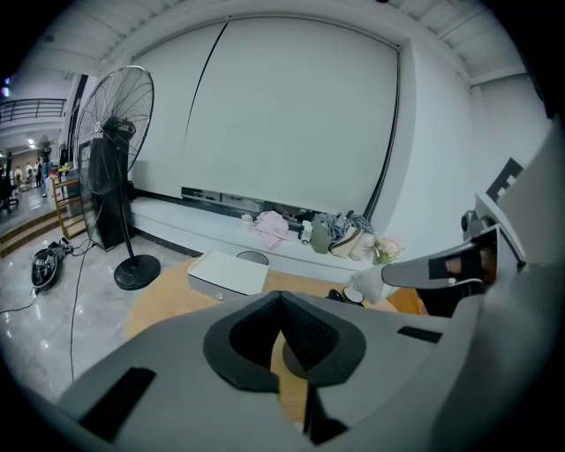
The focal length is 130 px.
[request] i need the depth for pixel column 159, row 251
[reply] I'd estimate 95.3 centimeters.
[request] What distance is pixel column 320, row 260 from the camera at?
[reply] Its depth is about 90.5 centimeters.
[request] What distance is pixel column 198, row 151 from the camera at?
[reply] Its depth is about 85.7 centimeters.
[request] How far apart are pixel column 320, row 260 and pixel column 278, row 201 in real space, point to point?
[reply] Around 53.2 centimeters.
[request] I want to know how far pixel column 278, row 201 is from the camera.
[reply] It's 99.0 centimeters away.
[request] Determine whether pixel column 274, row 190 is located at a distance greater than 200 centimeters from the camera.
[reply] no
